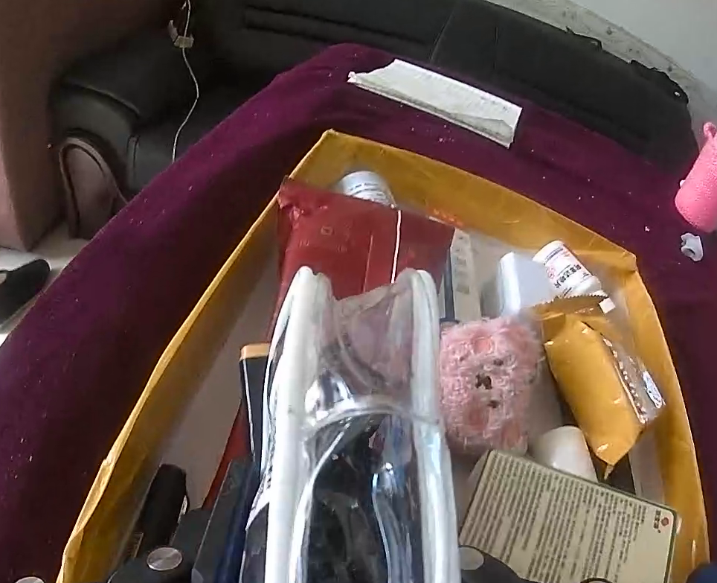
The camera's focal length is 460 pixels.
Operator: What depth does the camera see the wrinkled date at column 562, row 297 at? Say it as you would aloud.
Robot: Wrinkled date not found
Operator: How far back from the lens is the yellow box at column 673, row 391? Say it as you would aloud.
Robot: One hundred ninety millimetres
